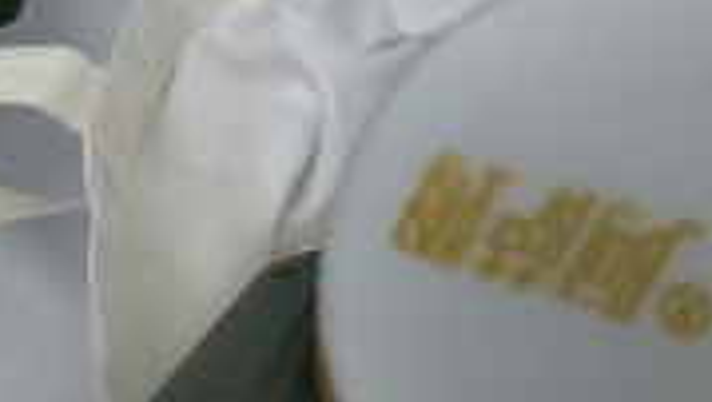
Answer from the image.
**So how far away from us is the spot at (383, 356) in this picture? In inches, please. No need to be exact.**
3 inches.

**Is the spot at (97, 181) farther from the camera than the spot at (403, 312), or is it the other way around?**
The spot at (97, 181).

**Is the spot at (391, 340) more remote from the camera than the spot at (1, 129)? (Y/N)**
N.

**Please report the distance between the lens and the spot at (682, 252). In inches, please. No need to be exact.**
3 inches.

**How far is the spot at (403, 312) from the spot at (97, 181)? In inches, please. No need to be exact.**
8 inches.

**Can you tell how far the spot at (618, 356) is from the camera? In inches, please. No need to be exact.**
3 inches.

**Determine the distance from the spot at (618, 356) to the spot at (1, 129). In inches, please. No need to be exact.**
15 inches.

